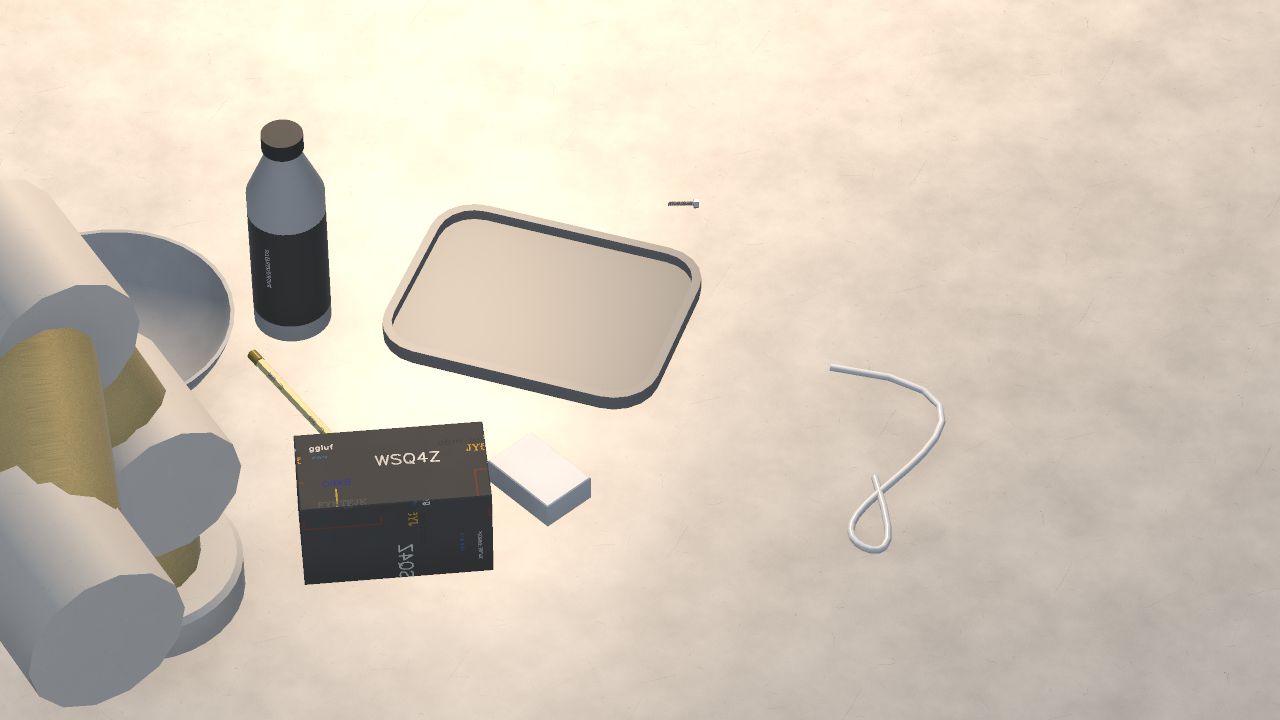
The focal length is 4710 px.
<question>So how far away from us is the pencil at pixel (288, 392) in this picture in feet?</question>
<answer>Approximately 11.0 feet.</answer>
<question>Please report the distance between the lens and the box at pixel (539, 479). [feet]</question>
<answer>Approximately 10.7 feet.</answer>
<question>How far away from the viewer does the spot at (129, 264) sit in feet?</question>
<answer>Approximately 11.2 feet.</answer>
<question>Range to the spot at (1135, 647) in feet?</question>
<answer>Approximately 10.5 feet.</answer>
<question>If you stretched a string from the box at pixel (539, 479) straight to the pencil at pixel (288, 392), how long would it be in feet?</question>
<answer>Approximately 0.7 feet.</answer>
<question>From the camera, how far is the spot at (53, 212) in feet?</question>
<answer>Approximately 9.8 feet.</answer>
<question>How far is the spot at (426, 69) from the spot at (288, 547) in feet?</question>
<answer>Approximately 1.7 feet.</answer>
